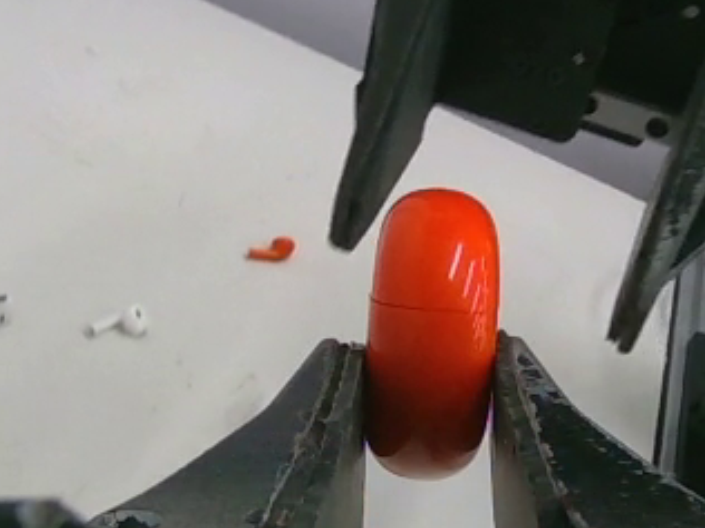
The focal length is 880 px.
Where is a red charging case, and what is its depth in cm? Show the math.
Pixel: (431, 330)
Endpoints: (426, 478), (439, 189)
Apparent size = sqrt((439 - 426)^2 + (478 - 189)^2) = 289 px
True size: about 4.5 cm
Depth = focal length * true size / apparent size = 880 * 4.5 / 289 = 13.7 cm
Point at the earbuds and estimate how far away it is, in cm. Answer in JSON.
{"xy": [121, 319], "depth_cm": 48.0}
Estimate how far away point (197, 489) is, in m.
0.084
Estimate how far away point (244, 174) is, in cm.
62.7
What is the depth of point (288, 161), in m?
0.658
